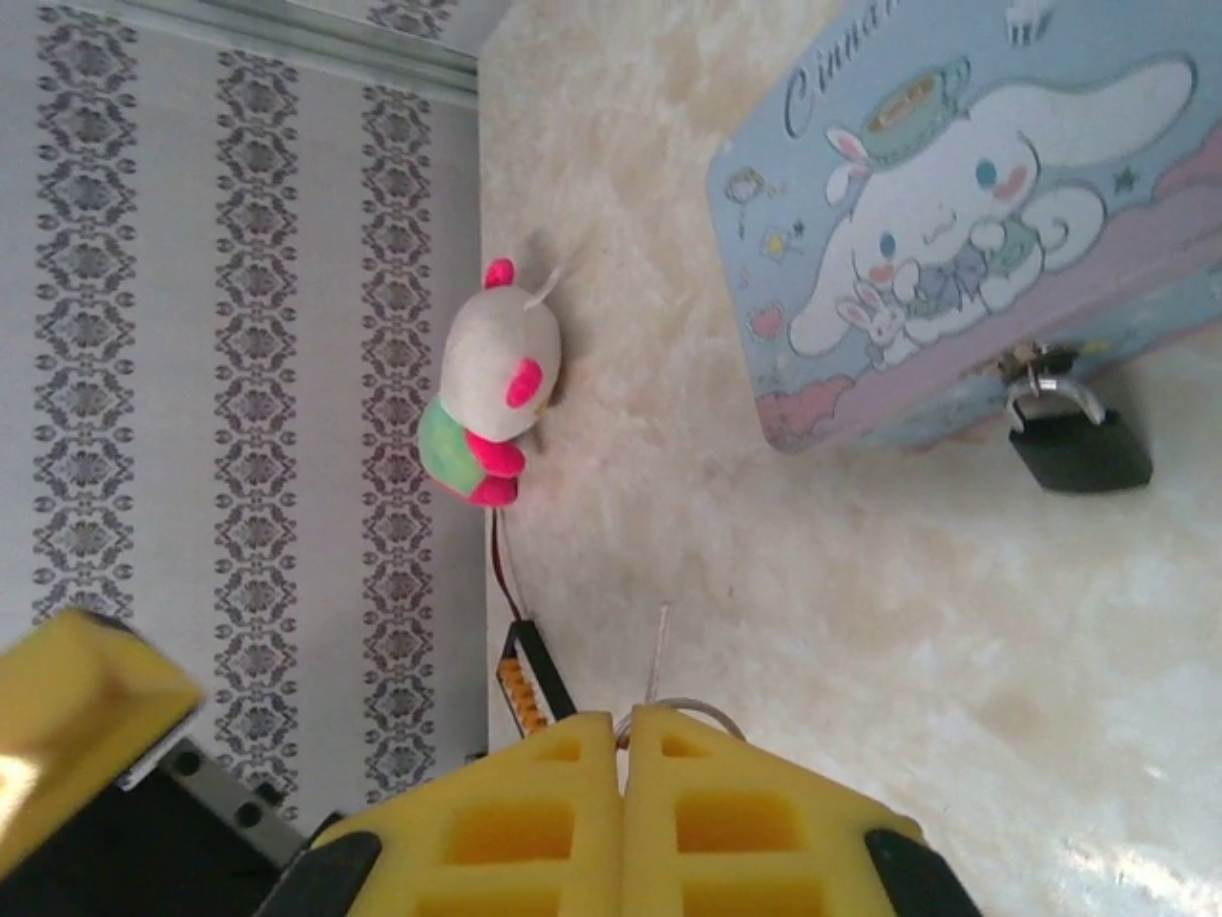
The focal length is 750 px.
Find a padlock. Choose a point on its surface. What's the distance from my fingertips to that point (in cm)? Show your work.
Where the fingertips would meet: pixel (616, 750), depth ≈ 9.3 cm
Padlock: pixel (1083, 449), depth ≈ 22.4 cm
Forward = object depth − fingertip depth = 22.4 − 9.3 = 13.1 cm
Right of the fingertips ≈ 14.1 cm
Down from the fingertips ≈ -4.0 cm
Total distance = √(forward² + right² + down²) = √(13.1² + 14.1² + (-4.0)²) = 19.7 cm
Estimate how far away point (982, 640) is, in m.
0.281
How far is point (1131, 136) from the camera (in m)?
0.169
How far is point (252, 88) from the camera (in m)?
0.712
